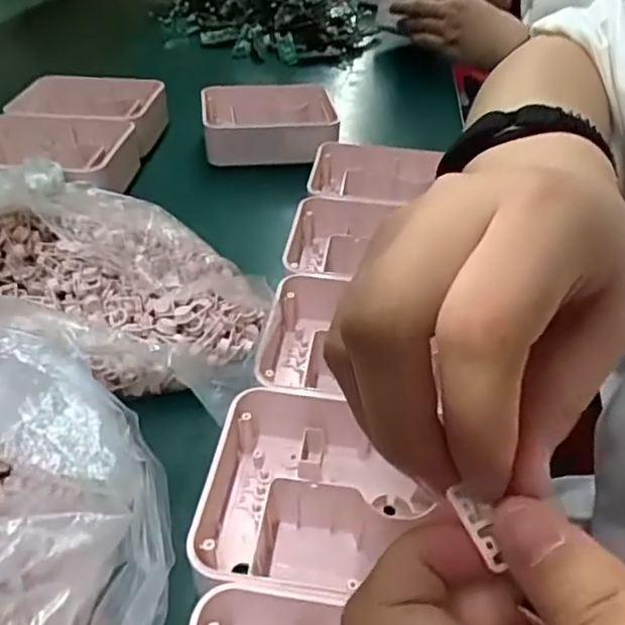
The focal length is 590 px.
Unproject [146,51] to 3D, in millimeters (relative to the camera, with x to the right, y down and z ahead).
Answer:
(-220, -346, 787)

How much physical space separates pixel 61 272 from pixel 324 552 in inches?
9.88

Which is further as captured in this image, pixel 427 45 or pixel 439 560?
pixel 427 45

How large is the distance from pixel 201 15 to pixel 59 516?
810 mm

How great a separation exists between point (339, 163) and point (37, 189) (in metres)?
0.246

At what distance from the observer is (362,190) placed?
0.480 metres

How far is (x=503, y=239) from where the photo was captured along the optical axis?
12.7 centimetres

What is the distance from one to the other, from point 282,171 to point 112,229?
0.214 m

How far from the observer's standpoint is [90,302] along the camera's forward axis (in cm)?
37.4

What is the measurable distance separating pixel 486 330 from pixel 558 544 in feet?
0.139

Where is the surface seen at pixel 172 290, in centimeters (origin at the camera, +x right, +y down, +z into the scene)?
(-8.5, -1.3, 36.1)

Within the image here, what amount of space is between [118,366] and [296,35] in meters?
0.638

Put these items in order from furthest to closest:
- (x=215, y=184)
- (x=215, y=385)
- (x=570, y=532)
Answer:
(x=215, y=184) → (x=215, y=385) → (x=570, y=532)

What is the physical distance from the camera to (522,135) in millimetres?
213

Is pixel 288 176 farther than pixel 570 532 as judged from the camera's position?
Yes

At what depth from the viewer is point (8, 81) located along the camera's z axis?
912 millimetres

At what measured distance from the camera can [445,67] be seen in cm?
76.4

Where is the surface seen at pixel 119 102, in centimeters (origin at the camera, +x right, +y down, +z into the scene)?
(-17.2, -18.8, 52.9)

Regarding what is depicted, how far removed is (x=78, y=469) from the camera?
21.3cm

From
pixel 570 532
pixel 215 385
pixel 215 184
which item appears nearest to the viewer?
pixel 570 532

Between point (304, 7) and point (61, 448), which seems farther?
point (304, 7)

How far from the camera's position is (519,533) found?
11.4cm

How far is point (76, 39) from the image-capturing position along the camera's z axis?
2.504 ft
